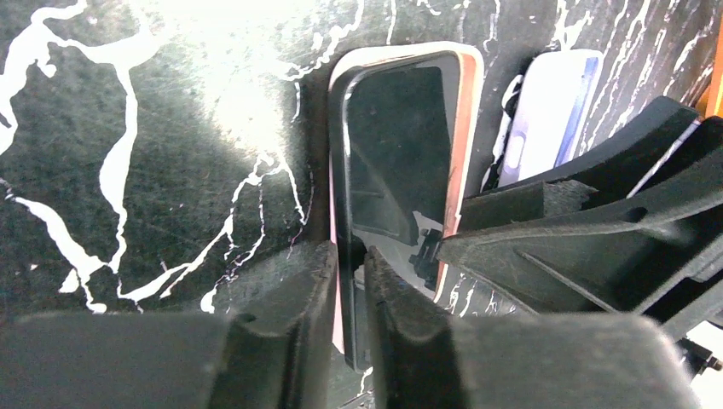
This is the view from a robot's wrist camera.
Input: From the spot at (x=561, y=89), how far is the spot at (x=575, y=121)? [centimeters] Roughly is fine. Number only.
Output: 3
Input: I'm trying to figure out how much farther back the spot at (x=610, y=308) is than the spot at (x=116, y=58). Any idea? [centimeters] Roughly is fine. Number only.
Output: 6
Input: Pick the nearer of the spot at (x=575, y=121) and the spot at (x=454, y=123).
Output: spot at (x=454, y=123)
Input: Estimate how far from the lens the spot at (x=561, y=89) is. [centimeters] Roughly is fine. Number only.
Output: 23
Input: How far is the spot at (x=454, y=123) to the spot at (x=587, y=256)? [centimeters] Roughly is fine. Number only.
Output: 8
